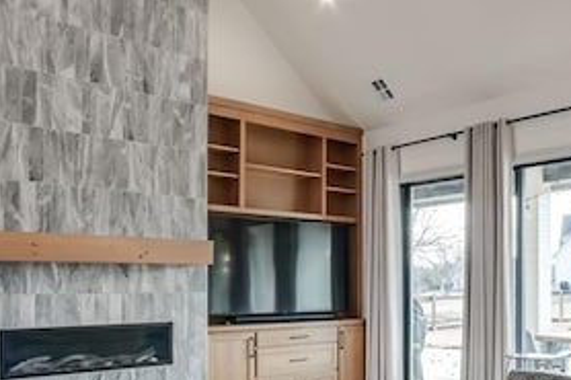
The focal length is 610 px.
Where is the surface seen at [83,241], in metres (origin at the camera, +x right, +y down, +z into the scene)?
(-1.39, 0.39, 4.71)

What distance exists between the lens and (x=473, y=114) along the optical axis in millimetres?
5310

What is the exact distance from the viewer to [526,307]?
488 cm

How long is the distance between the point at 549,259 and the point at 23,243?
393cm

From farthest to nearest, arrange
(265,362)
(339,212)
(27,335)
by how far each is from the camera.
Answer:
1. (339,212)
2. (265,362)
3. (27,335)

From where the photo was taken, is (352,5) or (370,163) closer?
(352,5)

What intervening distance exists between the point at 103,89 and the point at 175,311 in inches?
69.1

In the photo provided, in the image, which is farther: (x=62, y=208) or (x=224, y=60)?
(x=224, y=60)

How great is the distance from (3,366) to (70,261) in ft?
2.68

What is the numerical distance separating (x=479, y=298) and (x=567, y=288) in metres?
0.74

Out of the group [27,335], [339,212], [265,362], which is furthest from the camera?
[339,212]

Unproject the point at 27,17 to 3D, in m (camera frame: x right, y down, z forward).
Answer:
(-1.70, -1.14, 4.86)

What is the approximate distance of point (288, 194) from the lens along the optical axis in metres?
6.47

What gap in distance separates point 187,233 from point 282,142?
1689 millimetres

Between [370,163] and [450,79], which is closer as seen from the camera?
[450,79]

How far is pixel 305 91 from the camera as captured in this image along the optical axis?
6.55 meters

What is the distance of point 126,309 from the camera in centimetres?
492

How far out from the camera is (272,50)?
6413 millimetres

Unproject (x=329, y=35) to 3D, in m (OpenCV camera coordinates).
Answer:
(0.44, -1.37, 5.80)

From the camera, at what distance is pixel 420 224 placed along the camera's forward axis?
610cm

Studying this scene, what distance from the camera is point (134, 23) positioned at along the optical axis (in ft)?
17.1

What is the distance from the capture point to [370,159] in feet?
20.9

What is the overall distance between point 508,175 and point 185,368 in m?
3.08
